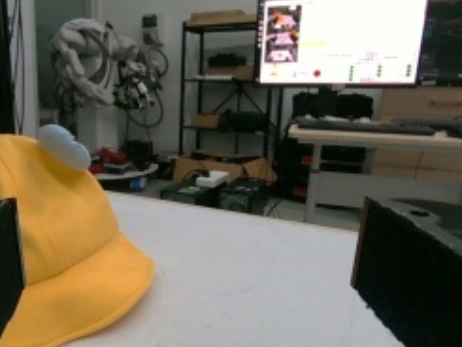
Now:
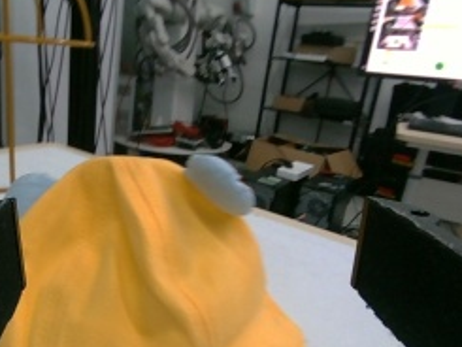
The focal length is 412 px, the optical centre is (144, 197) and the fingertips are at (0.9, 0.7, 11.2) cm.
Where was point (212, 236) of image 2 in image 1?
[64, 189]
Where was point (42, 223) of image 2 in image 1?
out of view
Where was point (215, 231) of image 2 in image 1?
[68, 185]
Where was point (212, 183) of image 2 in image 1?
[53, 144]
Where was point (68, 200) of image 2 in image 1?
out of view
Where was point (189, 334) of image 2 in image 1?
[39, 251]
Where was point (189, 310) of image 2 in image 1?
[37, 234]
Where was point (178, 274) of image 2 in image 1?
[30, 212]
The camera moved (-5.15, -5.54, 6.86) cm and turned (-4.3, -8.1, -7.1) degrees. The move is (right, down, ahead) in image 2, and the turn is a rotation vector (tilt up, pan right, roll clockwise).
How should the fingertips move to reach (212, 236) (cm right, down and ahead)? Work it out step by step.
Match in image 1: (64, 189)
Lens distortion: small
Without the rotation = (64, 189) rotated by (4.3, 8.1, 7.1) degrees = (126, 152)
Shift in x = 126 - 212 = -86 px
Pixels from centre = 126 - 144 = -18 px
Depth = (focal length * move right - pixels from centre * move ahead) / shift = (412 * (-5.15) - (-18) * 6.86) / (-86) = (-2121.8 - (-123.48)) / (-86) = -1998.32 / (-86) = 23.2 cm
Right of the camera = (x - centre x) * depth / focal length = (212 - 144) * 23.2 / 412 = 3.8 cm
Down from the camera = (y - centre y) * depth / focal length = (236 - 197) * 23.2 / 412 = 2.2 cm
Offset = (right, down, depth) - fingertips = (3.8, 2.2, 23.2) - (0.9, 0.7, 11.2) = (2.9, 1.5, 12.0) cm
Between the fingers? no
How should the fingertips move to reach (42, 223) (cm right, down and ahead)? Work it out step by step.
Match in image 1: out of view, so can't triangulate
Depth by eye ≈ 22.9 cm
Right of the camera = (x - centre x) * depth / focal length = (42 - 144) * 22.9 / 412 = -5.7 cm
Down from the camera = (y - centre y) * depth / focal length = (223 - 197) * 22.9 / 412 = 1.4 cm
Offset = (right, down, depth) - fingertips = (-5.7, 1.4, 22.9) - (0.9, 0.7, 11.2) = (-6.6, 0.7, 11.7) cm
Between the fingers? no
